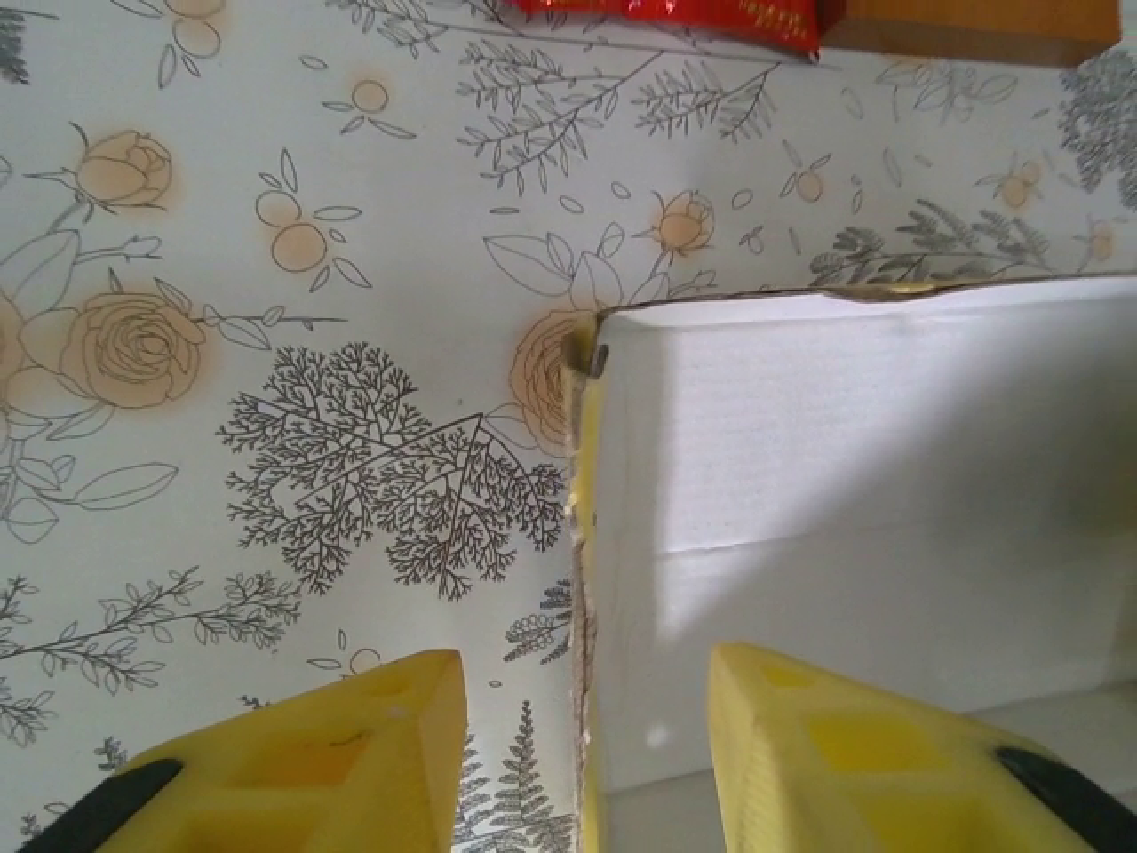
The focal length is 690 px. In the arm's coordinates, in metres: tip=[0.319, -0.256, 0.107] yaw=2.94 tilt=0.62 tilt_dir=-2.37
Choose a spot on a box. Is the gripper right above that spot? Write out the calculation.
Box: at (874, 484)
Going straight down, the gripper lands at: (456, 579)
Error right in the image ≈ 0.118 m
Error up in the image ≈ 0.022 m
Image right, in the arm's axes = (cos(yaw), sin(yaw)) = (cos(2.94), sin(2.94)) = (-0.980, 0.200)
Image up, in the arm's axes = (-sin(yaw), cos(yaw)) = (-0.200, -0.980)
Move = error right × image right + error up × image up = 0.118 × (-0.980, 0.200) + 0.022 × (-0.200, -0.980) = (-0.120, 0.002) m
New position = tip + move = (0.319, -0.256) + (-0.120, 0.002) = (0.199, -0.254) m
Distance to move = √((-0.120)² + 0.002²) = 0.120 m
Lined up (within 0.02 m)? 0.120 ≥ 0.02, so no
